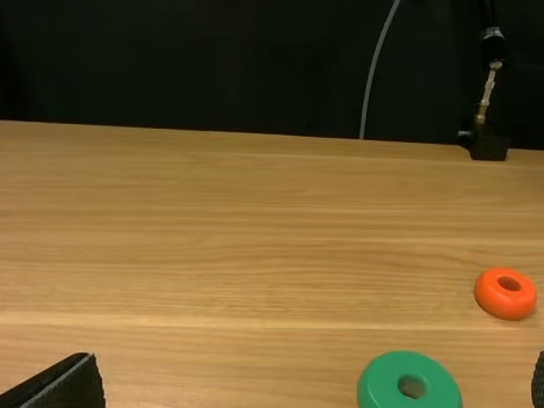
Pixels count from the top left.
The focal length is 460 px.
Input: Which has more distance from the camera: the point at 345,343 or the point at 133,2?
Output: the point at 133,2
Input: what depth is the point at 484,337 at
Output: 29.8 cm
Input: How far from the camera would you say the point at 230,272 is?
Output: 35.4 cm
